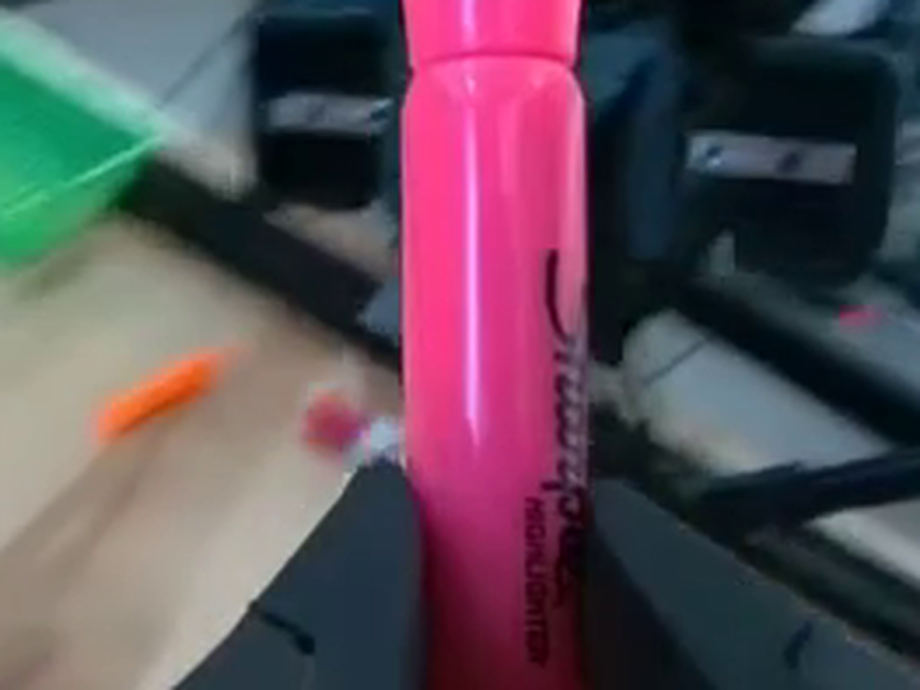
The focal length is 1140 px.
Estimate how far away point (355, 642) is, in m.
0.07
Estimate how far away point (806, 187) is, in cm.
30.1
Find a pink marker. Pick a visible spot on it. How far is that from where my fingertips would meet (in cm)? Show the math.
Where the fingertips would meet: pixel (513, 527), depth ≈ 11.0 cm
Pink marker: pixel (484, 320), depth ≈ 9.2 cm
Ahead = object depth − fingertip depth = 9.2 − 11.0 = -1.8 cm
Right of the fingertips ≈ -0.4 cm
Down from the fingertips ≈ -2.0 cm
Distance = √(ahead² + right² + down²) = √((-1.8)² + (-0.4)² + (-2.0)²) = 2.7 cm
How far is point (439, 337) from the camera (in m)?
0.09
